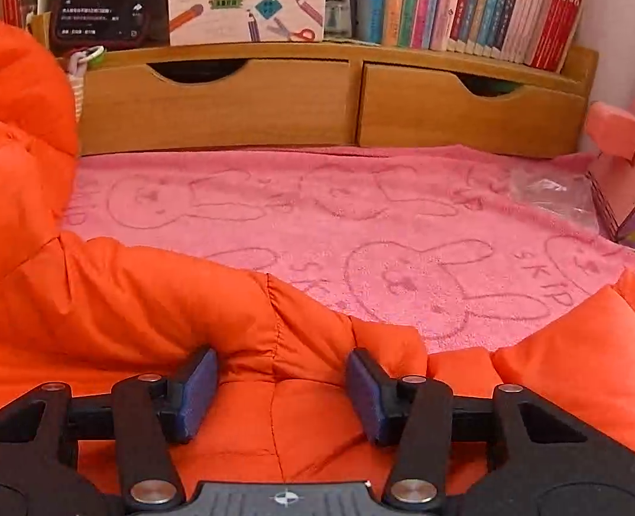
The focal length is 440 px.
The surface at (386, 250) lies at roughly 25.4 cm from the camera.
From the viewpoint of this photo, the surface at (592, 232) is 28.0 cm away.
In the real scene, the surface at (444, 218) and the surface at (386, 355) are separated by 18.0 cm, point to point.
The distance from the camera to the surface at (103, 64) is 27.9 cm.
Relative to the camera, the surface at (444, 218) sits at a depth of 28.9 cm.
